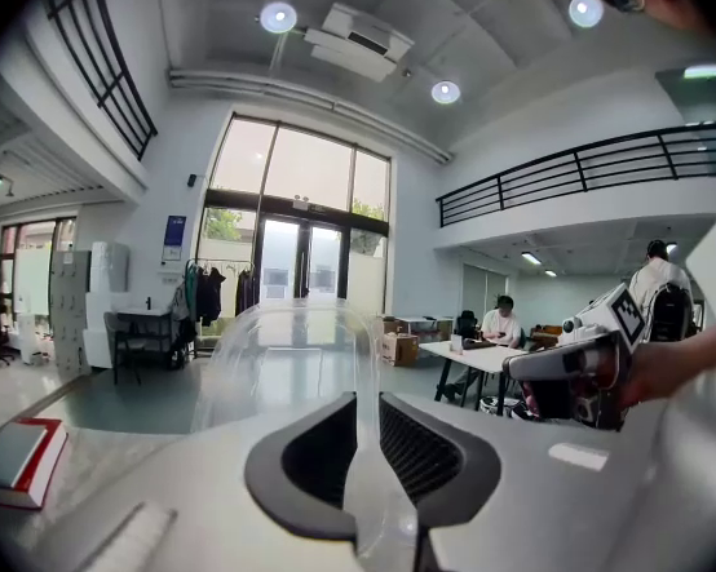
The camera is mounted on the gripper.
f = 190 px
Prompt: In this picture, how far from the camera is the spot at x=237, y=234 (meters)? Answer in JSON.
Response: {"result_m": 2.898}

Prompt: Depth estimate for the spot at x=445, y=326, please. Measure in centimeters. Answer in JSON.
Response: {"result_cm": 401.6}

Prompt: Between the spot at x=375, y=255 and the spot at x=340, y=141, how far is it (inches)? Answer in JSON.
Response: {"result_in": 102.8}

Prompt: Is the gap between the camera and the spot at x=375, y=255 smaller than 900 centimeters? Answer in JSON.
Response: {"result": true}

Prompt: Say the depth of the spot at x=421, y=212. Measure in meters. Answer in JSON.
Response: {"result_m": 4.187}

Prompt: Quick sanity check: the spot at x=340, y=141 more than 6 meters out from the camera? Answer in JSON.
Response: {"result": false}

